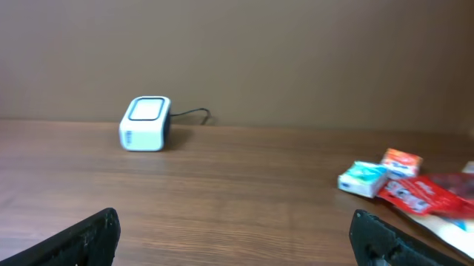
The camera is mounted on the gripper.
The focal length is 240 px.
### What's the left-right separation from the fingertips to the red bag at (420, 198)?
Right by 24.6 cm

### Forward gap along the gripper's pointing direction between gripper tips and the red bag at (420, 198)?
18.2 cm

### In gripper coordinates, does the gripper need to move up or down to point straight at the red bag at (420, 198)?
Down

